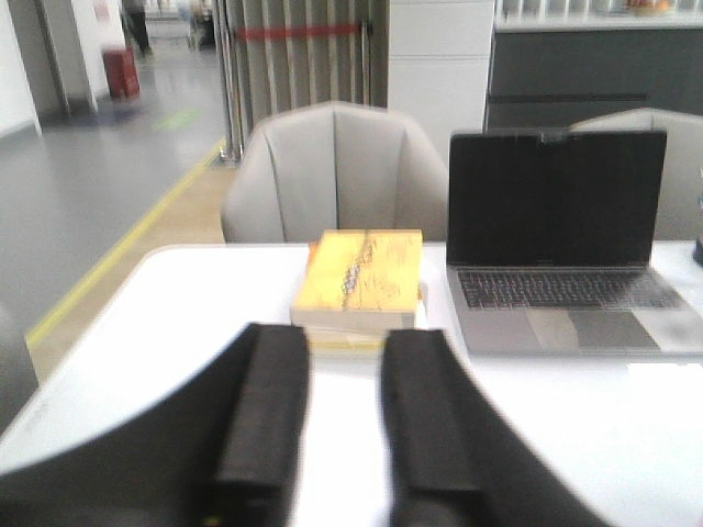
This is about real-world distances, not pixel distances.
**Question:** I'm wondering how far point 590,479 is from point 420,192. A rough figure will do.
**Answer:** Approx. 69 centimeters

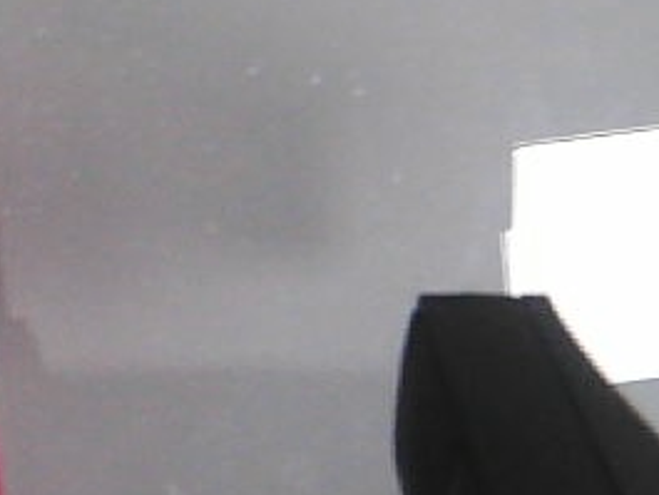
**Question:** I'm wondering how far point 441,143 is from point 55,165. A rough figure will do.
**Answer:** Approx. 5 centimeters

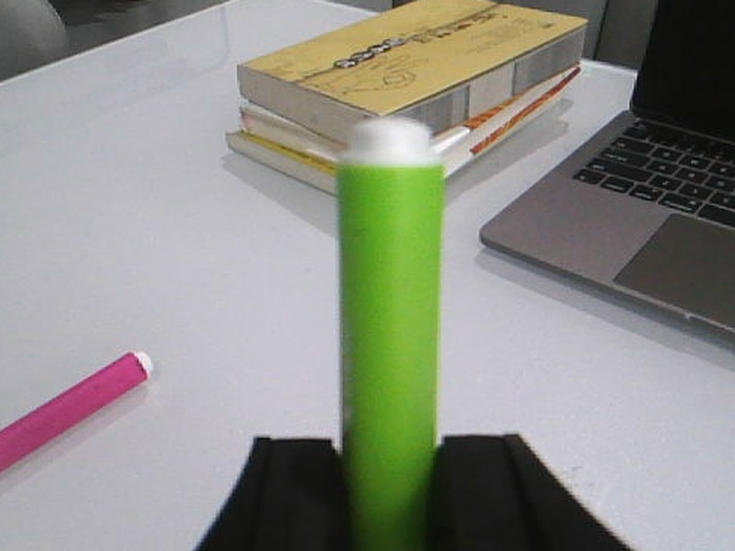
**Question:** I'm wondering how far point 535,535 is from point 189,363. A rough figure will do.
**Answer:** Approx. 30 centimeters

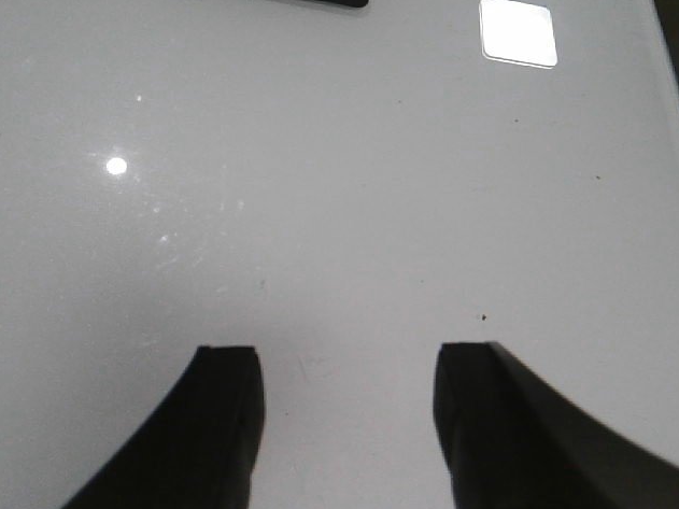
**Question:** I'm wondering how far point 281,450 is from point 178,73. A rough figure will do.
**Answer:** Approx. 27 centimeters

